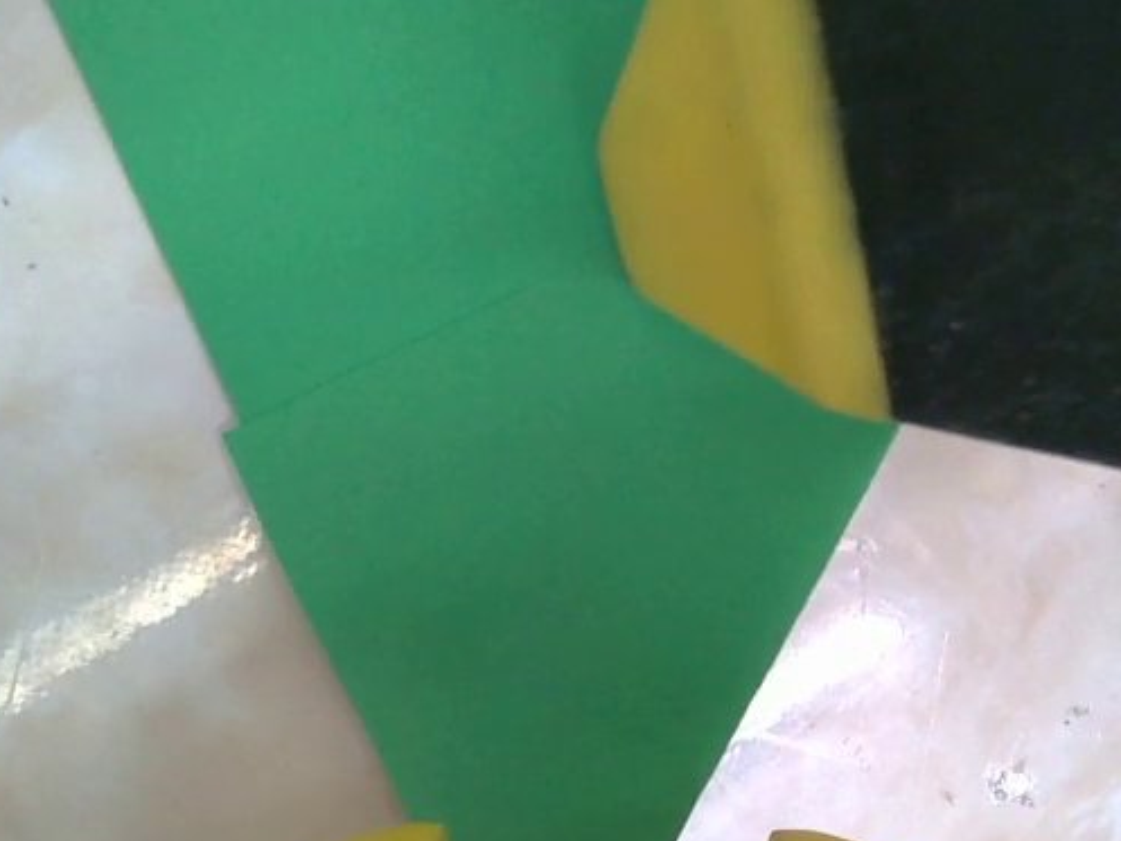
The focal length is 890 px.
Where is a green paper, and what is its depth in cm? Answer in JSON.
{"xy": [555, 526], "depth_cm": 11.3}
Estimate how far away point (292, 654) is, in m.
0.107
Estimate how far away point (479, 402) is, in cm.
10.8
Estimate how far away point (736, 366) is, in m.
0.116
